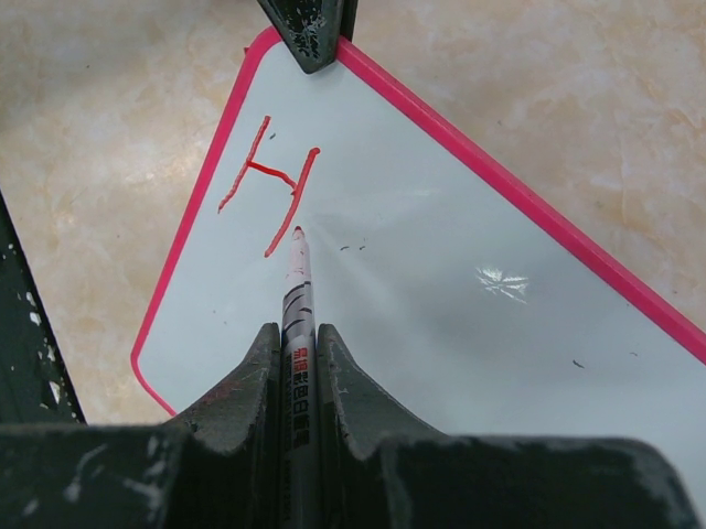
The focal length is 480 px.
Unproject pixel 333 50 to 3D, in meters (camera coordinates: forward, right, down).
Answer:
(0.158, -0.007, -0.071)

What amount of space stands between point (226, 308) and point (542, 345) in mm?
154

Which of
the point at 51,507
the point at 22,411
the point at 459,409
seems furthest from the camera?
the point at 22,411

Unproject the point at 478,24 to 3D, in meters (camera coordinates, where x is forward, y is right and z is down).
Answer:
(0.406, 0.104, -0.200)

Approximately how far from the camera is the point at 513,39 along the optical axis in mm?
405

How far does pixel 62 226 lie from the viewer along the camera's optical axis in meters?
0.373

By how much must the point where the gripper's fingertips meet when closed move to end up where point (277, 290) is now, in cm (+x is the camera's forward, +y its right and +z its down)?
(8.0, -2.1, -0.9)

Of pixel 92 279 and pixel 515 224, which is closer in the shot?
pixel 515 224

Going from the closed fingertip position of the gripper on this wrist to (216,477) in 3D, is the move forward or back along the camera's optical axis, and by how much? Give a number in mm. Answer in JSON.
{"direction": "back", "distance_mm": 108}

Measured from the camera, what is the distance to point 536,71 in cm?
40.2

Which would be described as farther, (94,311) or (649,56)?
(649,56)

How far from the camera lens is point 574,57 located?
40.5 centimetres

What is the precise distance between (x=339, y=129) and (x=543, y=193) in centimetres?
26.5

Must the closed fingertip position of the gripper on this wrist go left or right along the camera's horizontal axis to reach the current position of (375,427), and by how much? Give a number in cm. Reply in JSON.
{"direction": "right", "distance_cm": 1.9}

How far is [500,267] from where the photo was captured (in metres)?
0.170

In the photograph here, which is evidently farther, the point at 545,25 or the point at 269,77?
the point at 545,25

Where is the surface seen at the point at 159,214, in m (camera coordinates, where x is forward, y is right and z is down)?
(0.377, -0.158, -0.041)

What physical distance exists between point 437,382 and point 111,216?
0.301 meters

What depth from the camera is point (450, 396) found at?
0.683 ft

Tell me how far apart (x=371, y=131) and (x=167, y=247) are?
260mm

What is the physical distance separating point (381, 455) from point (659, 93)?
46.9 cm

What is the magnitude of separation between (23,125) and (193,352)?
270mm

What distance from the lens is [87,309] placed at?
36.6cm

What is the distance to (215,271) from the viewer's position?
0.241 m

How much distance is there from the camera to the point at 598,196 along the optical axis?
39.0 centimetres

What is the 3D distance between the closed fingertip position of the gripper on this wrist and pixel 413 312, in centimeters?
6.3

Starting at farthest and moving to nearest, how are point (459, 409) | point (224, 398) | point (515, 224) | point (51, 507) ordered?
point (459, 409), point (515, 224), point (224, 398), point (51, 507)
